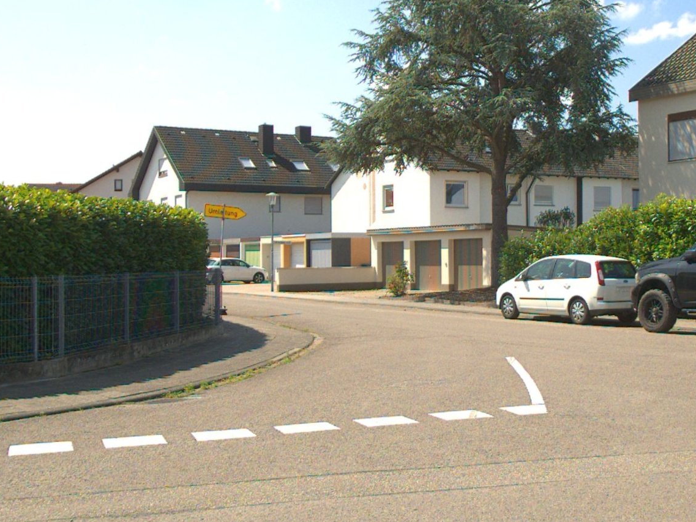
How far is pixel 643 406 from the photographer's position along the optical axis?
31.2ft

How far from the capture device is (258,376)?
14267mm

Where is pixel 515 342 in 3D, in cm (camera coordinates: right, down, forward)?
(294, 137, 1729)

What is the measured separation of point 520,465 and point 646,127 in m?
28.2

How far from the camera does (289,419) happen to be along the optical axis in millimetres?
9463

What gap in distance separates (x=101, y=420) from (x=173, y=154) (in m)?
62.5

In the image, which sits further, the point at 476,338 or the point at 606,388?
the point at 476,338

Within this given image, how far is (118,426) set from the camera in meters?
9.34

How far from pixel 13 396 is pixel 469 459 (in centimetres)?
659

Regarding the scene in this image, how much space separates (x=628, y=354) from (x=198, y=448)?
8.56 m

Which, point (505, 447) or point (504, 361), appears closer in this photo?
point (505, 447)

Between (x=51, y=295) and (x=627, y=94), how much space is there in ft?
80.5

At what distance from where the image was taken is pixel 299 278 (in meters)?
45.4

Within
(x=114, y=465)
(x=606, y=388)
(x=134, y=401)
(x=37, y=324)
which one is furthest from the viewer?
(x=37, y=324)

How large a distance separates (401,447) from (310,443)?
2.41 ft

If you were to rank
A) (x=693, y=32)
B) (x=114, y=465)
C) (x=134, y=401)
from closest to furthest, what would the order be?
(x=114, y=465) < (x=134, y=401) < (x=693, y=32)

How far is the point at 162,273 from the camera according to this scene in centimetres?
1721

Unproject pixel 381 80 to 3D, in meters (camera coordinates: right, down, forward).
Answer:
(1.28, -6.63, 37.95)

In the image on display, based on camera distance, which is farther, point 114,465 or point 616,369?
point 616,369

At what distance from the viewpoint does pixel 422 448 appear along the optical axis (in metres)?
7.76

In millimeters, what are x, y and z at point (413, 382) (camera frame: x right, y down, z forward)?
(816, 1431, 12236)

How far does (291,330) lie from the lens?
22098mm

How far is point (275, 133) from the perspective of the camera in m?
78.2
